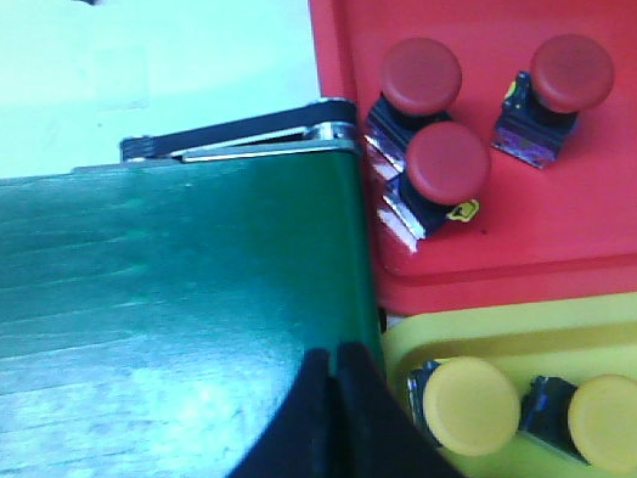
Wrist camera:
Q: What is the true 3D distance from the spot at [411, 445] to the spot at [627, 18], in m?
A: approximately 0.380 m
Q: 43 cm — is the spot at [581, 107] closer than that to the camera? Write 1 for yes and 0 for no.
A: 1
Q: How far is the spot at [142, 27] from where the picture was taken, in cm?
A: approximately 37.0 cm
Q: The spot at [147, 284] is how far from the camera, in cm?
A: approximately 25.6 cm
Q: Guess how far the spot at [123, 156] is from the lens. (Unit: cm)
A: approximately 30.1 cm
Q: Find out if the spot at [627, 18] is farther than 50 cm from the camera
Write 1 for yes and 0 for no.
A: 0
